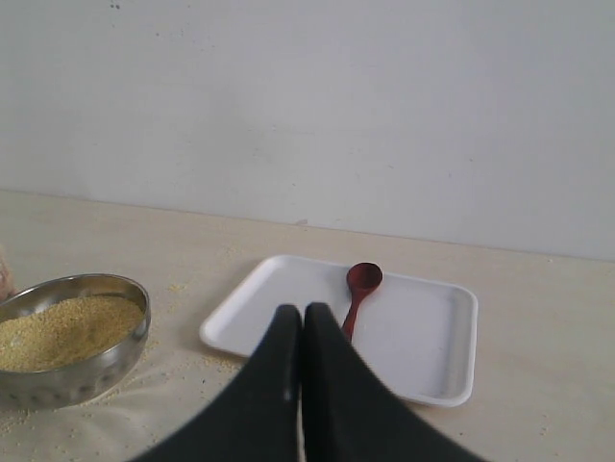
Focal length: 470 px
From the lens, the spot at (x=586, y=60) is about 53.9 cm away.
Of the spot at (x=456, y=279) and the spot at (x=223, y=171), the camera is farther from the spot at (x=223, y=171).
In this photo, of the spot at (x=392, y=56) and the spot at (x=235, y=362), the one closer to the camera is the spot at (x=235, y=362).
The distance from the camera to the spot at (x=450, y=398) comes out to 40.1 cm.
The estimated depth of the spot at (x=584, y=77) from the camera is 54.7 cm.
